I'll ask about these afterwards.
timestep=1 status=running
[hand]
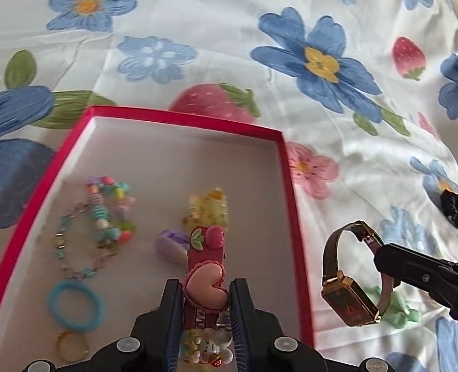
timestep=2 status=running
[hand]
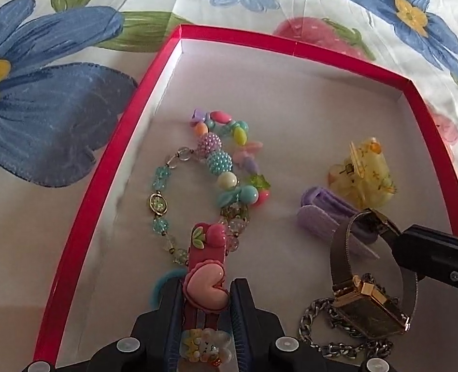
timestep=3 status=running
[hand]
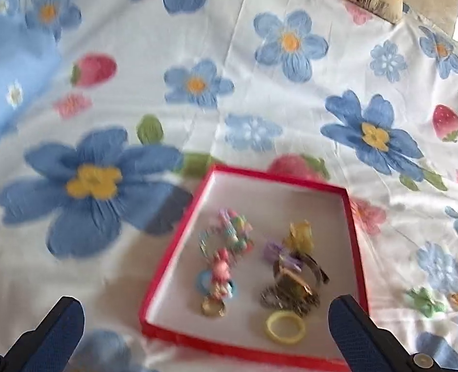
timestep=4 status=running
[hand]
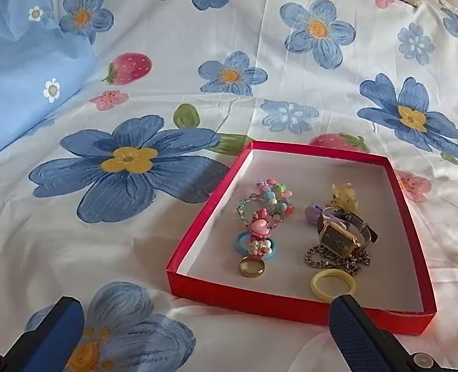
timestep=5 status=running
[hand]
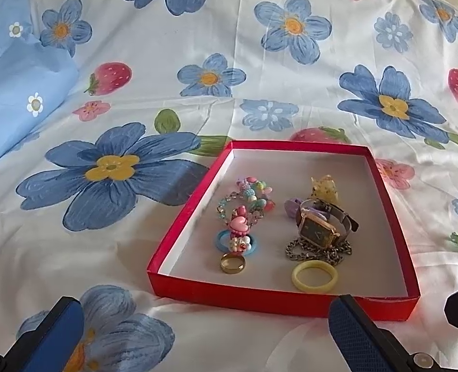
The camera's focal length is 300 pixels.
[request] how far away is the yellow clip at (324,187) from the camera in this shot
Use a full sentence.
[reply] The yellow clip at (324,187) sits 13 inches from the camera.
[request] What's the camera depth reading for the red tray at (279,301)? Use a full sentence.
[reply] The photo places the red tray at (279,301) at a depth of 8 inches.
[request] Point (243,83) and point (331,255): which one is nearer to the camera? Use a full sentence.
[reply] Looking at point (243,83) and point (331,255), what sits nearer the lens is point (331,255).
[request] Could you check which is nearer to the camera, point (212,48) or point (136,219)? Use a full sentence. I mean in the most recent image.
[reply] Of point (212,48) and point (136,219), nearest the camera position is point (136,219).
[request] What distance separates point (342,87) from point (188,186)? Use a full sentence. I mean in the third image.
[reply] As the crow flies, point (342,87) to point (188,186) is 18 inches.
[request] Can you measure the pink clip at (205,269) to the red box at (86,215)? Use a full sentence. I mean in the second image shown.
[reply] Measured in 3D, the distance from the pink clip at (205,269) to the red box at (86,215) is 2 inches.
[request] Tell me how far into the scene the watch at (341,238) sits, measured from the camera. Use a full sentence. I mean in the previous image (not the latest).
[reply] The watch at (341,238) lies at roughly 10 inches from the camera.
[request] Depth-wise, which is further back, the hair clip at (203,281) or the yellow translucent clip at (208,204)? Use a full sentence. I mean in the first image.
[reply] Out of the hair clip at (203,281) and the yellow translucent clip at (208,204), the one further from the camera is the yellow translucent clip.
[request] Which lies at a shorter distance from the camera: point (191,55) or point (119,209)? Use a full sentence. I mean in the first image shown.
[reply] Of point (119,209) and point (191,55), the one nearer the lens is point (119,209).
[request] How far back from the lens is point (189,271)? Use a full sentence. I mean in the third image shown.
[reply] The distance from the camera to point (189,271) is 12 inches.
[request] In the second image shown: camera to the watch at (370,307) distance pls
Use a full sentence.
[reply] The depth of the watch at (370,307) is 4 inches.
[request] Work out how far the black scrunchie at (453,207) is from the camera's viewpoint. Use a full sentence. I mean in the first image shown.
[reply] From the look of it, the black scrunchie at (453,207) is 14 inches from the camera.
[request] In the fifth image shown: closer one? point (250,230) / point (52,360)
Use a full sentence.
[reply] For point (250,230) versus point (52,360), closer to the camera is point (52,360).
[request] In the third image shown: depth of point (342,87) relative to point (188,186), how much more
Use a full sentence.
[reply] The extra depth of point (342,87) over point (188,186) is 9 inches.
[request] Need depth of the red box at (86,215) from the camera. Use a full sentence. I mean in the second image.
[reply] The red box at (86,215) sits 5 inches from the camera.
